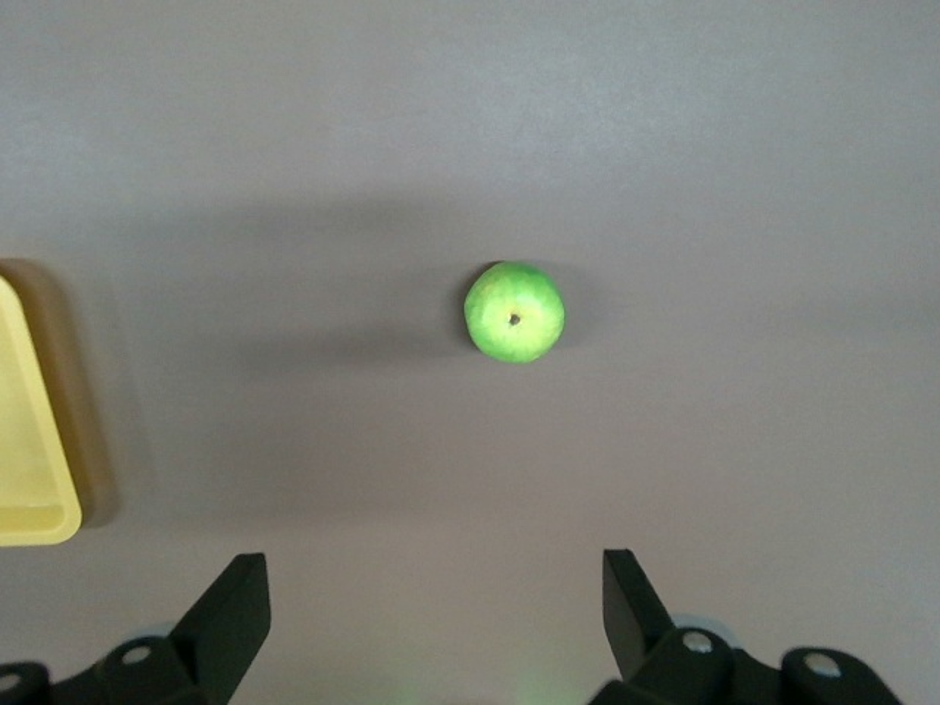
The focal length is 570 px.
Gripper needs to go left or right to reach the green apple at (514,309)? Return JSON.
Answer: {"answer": "right"}
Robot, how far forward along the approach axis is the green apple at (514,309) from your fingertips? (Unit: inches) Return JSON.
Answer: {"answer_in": 10.5}
